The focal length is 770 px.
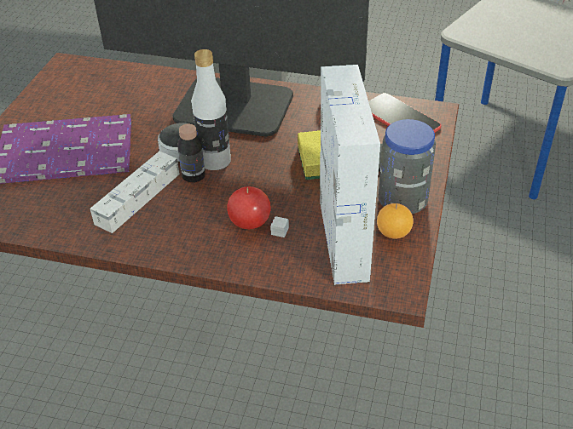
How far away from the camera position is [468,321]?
2.11m

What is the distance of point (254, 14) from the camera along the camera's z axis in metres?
1.43

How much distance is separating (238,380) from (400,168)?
934mm

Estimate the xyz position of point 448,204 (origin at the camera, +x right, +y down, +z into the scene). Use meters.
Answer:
(0.523, -0.032, 2.462)

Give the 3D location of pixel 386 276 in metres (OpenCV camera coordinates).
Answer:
(0.161, 0.100, 1.235)

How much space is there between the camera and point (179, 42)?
1.51 meters

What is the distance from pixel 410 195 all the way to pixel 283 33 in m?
0.40

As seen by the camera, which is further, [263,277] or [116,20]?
[116,20]

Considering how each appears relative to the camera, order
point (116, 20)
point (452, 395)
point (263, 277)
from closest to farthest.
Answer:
point (263, 277), point (116, 20), point (452, 395)

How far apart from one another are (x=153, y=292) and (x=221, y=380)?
0.37 m

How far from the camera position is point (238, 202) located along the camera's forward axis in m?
1.28

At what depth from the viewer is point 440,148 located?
1.47 meters

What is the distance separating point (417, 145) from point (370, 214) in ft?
0.60

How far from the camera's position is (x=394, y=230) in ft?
4.14

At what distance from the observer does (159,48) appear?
1.53 m

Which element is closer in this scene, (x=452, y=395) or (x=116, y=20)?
(x=116, y=20)

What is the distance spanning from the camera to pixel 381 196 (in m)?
1.34
